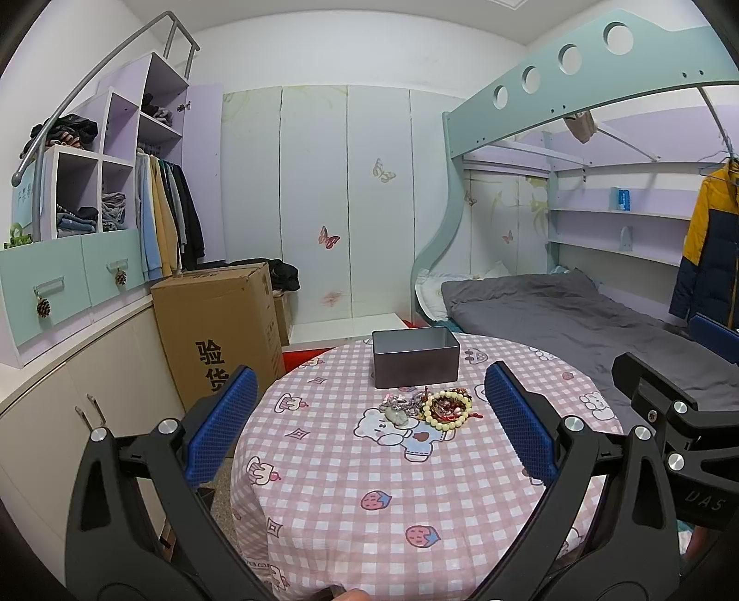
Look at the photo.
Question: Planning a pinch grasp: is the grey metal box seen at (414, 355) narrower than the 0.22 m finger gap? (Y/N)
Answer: Y

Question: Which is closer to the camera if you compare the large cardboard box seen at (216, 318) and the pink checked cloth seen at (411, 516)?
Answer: the pink checked cloth

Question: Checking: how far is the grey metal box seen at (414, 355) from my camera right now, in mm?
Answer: 438 mm from the camera.

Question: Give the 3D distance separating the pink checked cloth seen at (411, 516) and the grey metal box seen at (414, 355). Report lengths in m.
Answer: ~0.258 m

